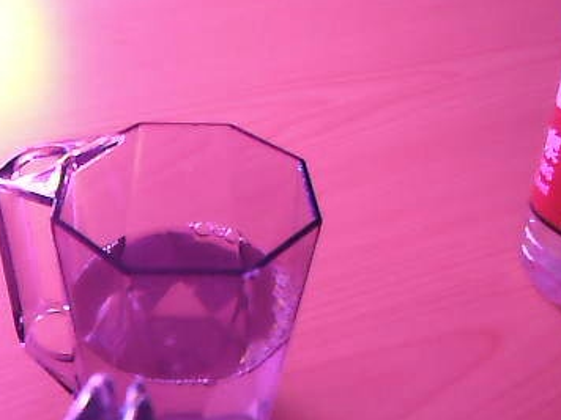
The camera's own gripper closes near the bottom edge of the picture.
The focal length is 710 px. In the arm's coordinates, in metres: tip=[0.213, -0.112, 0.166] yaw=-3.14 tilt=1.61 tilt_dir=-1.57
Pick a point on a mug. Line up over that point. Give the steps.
Mug: at (156, 243)
Going straight down, the gripper lands: below the image
Gap right in the image ≈ -0.005 m
Gap up in the image ≈ 0.146 m
Image right, in the arm's axes = (cos(yaw), sin(yaw)) = (cos(-3.14), sin(-3.14)) = (-1.000, -0.002)
Image up, in the arm's axes = (-sin(yaw), cos(yaw)) = (0.002, -1.000)
Move = gap right × image right + gap up × image up = -0.005 × (-1.000, -0.002) + 0.146 × (0.002, -1.000) = (0.005, -0.146) m
New position = tip + move = (0.213, -0.112) + (0.005, -0.146) = (0.218, -0.258) m
Distance to move = √(0.005² + (-0.146)²) = 0.146 m
Lined up to begin with (within 0.02 m)? 0.146 ≥ 0.02, so no
